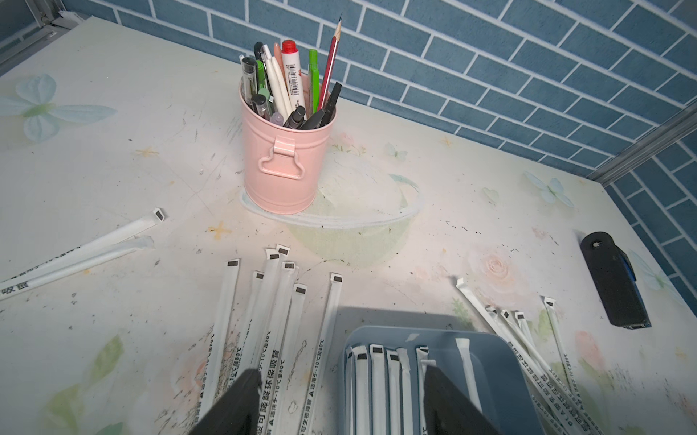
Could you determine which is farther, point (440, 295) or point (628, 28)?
point (628, 28)

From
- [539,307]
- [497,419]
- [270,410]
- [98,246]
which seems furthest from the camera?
[539,307]

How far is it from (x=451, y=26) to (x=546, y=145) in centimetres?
37.8

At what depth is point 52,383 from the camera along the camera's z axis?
6.89 inches

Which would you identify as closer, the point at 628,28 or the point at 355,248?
the point at 355,248

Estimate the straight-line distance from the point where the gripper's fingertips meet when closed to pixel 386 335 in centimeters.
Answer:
15.6

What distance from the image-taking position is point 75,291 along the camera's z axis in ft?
0.68

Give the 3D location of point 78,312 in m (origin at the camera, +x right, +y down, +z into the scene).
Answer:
(-0.215, 0.061, 0.200)

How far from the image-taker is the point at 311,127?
0.724 ft

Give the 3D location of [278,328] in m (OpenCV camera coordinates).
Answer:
(-0.059, 0.086, 0.235)

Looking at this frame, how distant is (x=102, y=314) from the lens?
0.667 ft

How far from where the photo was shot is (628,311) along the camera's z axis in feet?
1.19

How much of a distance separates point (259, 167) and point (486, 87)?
1.634 ft

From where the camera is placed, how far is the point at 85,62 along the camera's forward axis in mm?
342

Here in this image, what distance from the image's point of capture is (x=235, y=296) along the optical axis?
0.24 metres

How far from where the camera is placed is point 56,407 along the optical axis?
170 millimetres

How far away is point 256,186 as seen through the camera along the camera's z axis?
0.28 metres

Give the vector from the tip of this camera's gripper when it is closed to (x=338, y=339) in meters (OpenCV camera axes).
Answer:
(-0.002, 0.050, 0.151)

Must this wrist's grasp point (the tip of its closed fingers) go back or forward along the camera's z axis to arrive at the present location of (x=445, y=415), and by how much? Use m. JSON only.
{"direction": "back", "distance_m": 0.023}

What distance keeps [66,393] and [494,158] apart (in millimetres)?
703

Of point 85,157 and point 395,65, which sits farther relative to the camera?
point 395,65

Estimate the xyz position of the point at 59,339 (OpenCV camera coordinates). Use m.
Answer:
(-0.218, 0.076, 0.188)

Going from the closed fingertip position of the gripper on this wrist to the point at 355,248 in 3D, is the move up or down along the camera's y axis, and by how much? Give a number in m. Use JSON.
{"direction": "up", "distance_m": 0.031}

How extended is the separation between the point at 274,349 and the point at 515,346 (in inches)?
11.26

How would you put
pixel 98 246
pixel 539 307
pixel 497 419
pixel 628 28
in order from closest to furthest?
pixel 98 246 → pixel 497 419 → pixel 539 307 → pixel 628 28

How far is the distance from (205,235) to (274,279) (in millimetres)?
87

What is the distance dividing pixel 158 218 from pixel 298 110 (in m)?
0.18
